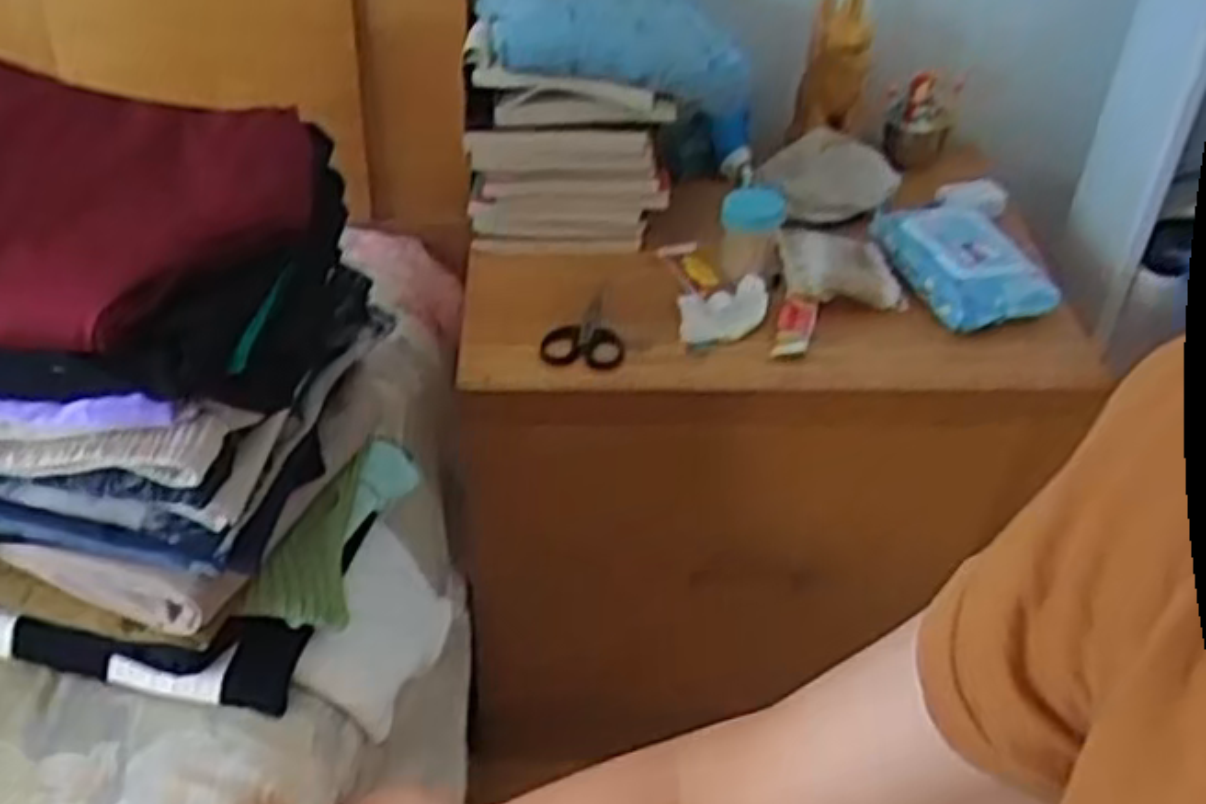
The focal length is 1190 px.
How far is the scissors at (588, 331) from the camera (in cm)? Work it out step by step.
Edges: (539, 346), (625, 346)
Physical size parallel to the image plane ≈ 6.8 cm
Size in the image = 625 - 539 = 86 px
Distance from the camera = focal length * physical size / size in the image = 1190 * 6.8 / 86 = 94.1 cm
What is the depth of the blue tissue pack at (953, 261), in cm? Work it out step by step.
Edges: (871, 225), (1060, 303)
Physical size parallel to the image plane ≈ 16.4 cm
Size in the image = sqrt((1060 - 871)^2 + (303 - 225)^2) = 204 px
Distance from the camera = focal length * physical size / size in the image = 1190 * 16.4 / 204 = 95.7 cm
